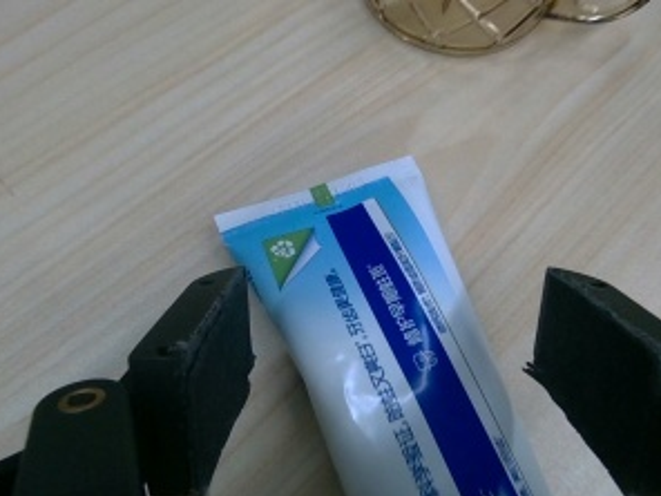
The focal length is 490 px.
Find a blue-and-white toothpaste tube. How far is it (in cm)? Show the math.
Location: (340, 249)
Opposite edges: (312, 406), (482, 337)
Apparent size = √((482 − 312)² + (406 − 337)²) = 183 px
True size ≈ 4.4 cm
Distance = focal length × true size / apparent size = 490 × 4.4 / 183 = 11.8 cm
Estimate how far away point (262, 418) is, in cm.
12.4
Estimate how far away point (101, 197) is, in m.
0.141
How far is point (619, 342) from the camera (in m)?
0.075
